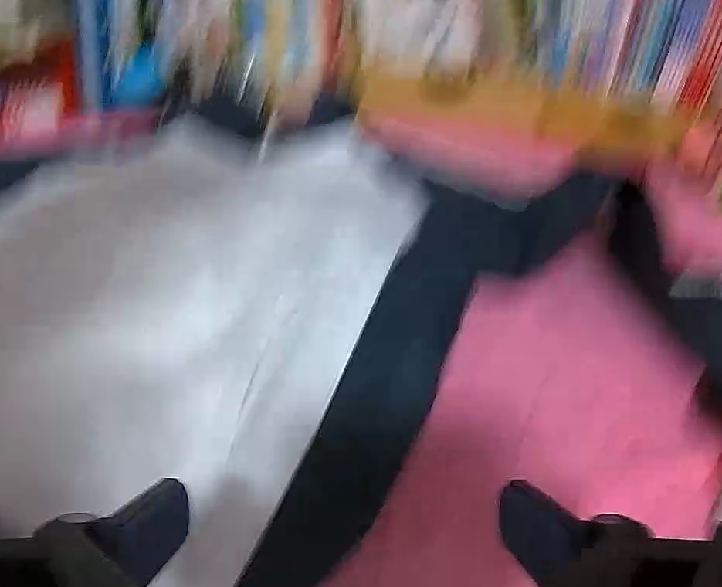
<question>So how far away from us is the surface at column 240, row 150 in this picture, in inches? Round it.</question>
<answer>24 in</answer>
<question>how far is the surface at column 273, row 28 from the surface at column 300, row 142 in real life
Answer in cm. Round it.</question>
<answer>23 cm</answer>
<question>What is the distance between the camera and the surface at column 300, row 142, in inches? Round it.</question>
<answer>23 in</answer>
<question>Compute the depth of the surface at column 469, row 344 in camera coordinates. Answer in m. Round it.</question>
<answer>0.35 m</answer>
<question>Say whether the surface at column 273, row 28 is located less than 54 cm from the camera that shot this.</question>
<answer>no</answer>
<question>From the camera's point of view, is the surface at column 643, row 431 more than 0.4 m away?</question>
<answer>no</answer>
